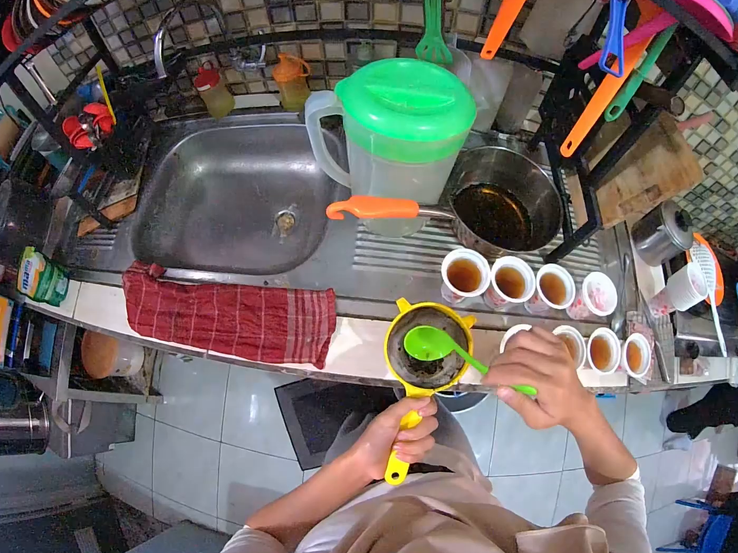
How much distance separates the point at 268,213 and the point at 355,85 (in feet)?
1.477

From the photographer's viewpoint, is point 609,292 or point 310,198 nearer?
point 609,292

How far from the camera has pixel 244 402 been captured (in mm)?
1268

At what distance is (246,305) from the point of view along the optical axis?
49.3 centimetres

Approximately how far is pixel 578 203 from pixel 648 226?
10.27 inches

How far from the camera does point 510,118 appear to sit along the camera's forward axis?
1.875 ft

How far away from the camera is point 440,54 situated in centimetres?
29.8

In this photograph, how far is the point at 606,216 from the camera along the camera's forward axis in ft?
1.269

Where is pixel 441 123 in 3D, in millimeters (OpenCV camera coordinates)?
(80, -172, 327)

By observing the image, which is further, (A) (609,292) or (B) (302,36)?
(B) (302,36)

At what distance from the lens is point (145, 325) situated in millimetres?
485

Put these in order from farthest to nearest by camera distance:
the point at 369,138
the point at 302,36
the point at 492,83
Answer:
the point at 302,36
the point at 492,83
the point at 369,138

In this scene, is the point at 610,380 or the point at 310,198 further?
the point at 310,198

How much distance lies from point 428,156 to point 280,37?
0.475 metres

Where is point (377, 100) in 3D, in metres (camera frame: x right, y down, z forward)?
(0.008, -0.191, 0.316)

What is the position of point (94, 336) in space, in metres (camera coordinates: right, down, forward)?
(-1.198, 0.236, 1.014)

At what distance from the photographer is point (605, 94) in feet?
0.785

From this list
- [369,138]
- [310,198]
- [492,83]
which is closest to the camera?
[369,138]

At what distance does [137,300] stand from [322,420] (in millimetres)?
974

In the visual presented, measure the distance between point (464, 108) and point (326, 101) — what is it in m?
0.159

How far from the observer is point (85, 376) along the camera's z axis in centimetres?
93.4

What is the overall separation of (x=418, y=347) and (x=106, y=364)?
1.312m

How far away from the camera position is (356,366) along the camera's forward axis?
0.469 meters
